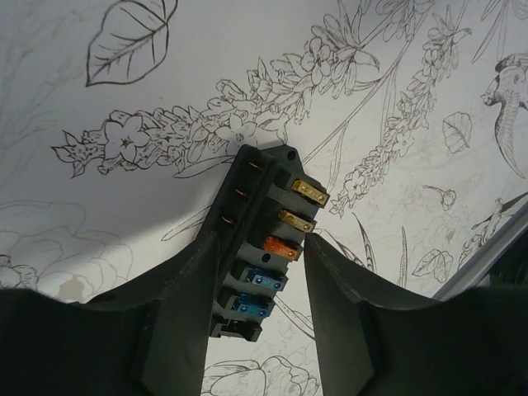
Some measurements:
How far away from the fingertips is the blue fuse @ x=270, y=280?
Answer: 25 millimetres
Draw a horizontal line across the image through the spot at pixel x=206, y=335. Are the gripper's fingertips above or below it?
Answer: above
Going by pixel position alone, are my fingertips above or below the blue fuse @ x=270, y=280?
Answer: above
